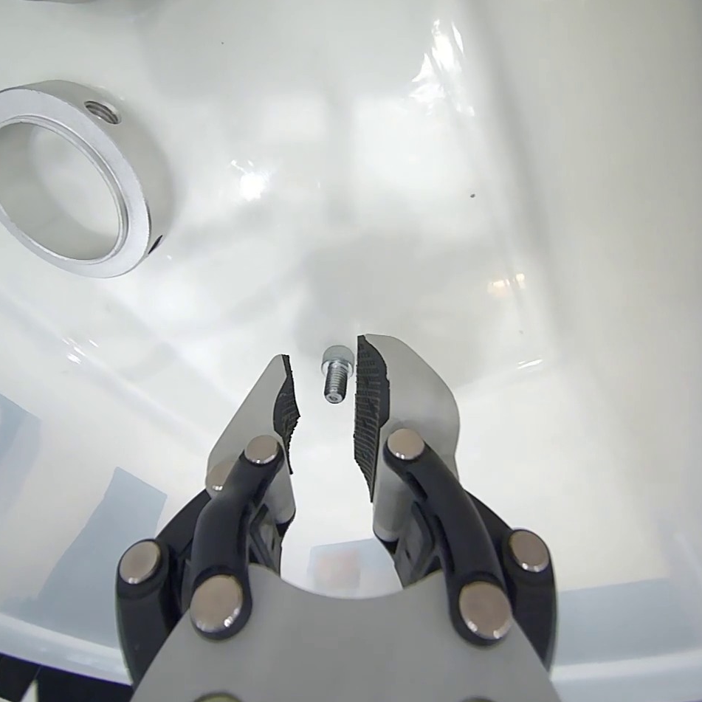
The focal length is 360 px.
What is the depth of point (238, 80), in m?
0.08
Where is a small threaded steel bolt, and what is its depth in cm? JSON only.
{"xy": [334, 375], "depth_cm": 13.2}
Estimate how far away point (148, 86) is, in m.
0.08
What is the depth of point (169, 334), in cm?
14.0
